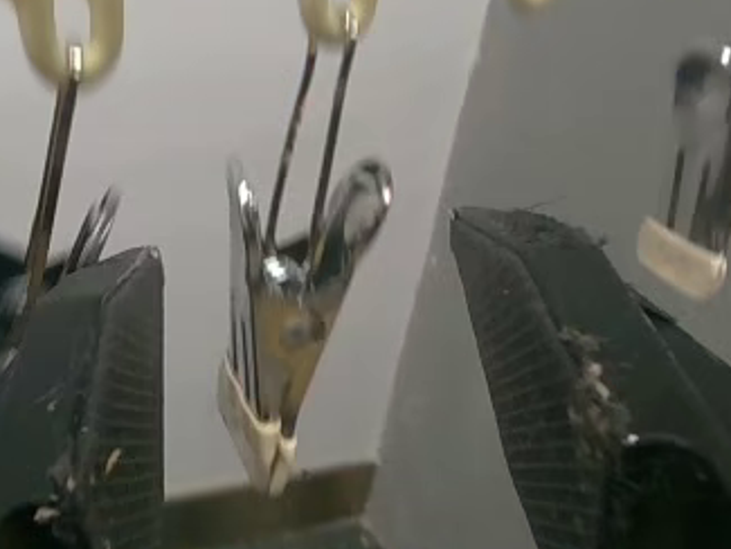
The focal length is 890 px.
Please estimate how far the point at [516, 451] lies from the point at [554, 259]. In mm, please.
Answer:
around 19 millimeters
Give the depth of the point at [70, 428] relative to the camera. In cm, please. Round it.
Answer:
around 7 centimeters
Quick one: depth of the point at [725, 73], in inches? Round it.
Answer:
around 7 inches
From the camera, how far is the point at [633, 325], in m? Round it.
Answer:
around 0.08 meters
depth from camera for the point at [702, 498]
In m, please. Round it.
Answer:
around 0.07 meters
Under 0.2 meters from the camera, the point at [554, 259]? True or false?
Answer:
true
